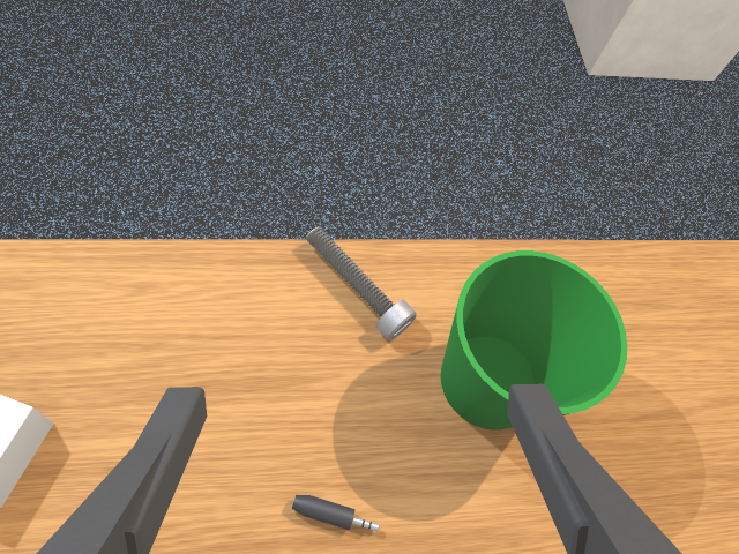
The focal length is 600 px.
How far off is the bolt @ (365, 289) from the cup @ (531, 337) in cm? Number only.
9.9
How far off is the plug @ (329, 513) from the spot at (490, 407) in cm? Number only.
9.4
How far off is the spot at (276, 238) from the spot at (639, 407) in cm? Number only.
91.4
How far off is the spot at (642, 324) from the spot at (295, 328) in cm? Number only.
22.0
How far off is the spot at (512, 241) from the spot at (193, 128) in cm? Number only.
104.6
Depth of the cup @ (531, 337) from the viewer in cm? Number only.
34.3
